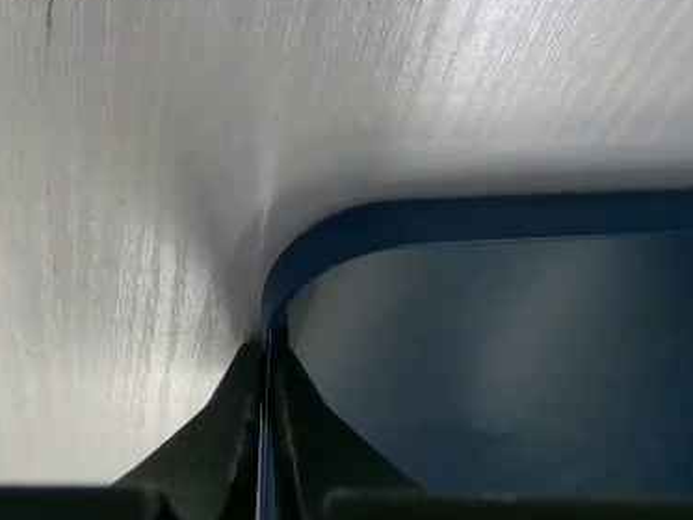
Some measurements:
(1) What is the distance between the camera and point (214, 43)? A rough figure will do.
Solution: 10 centimeters
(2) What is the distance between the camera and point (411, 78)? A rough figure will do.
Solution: 11 centimeters
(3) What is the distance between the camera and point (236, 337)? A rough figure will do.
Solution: 14 centimeters
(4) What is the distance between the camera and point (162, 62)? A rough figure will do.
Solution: 10 centimeters
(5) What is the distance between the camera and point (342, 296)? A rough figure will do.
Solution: 14 centimeters
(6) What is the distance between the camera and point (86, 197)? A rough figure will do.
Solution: 11 centimeters
